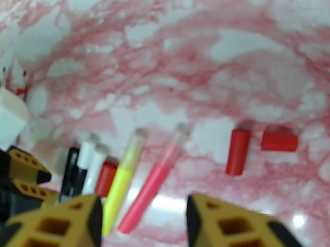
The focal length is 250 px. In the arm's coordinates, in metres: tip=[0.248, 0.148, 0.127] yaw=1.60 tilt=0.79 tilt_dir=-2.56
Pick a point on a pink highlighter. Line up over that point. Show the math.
Pink highlighter: pixel (152, 184)
Going straight down, the gripper lands at: (216, 164)
Error right in the picture ≈ -0.058 m
Error up in the picture ≈ -0.019 m
Picture right, in the arm's axes = (cos(yaw), sin(yaw)) = (cos(1.60), sin(1.60)) = (-0.029, 1.000)
Picture up, in the arm's axes = (-sin(yaw), cos(yaw)) = (-1.000, -0.029)
Move = error right × picture right + error up × picture up = -0.058 × (-0.029, 1.000) + (-0.019) × (-1.000, -0.029) = (0.021, -0.057) m
New position = tip + move = (0.248, 0.148) + (0.021, -0.057) = (0.269, 0.091) m
Length of the move = √(0.021² + (-0.057)²) = 0.061 m
Already lined up (within 0.02 m)? 0.061 ≥ 0.02, so no
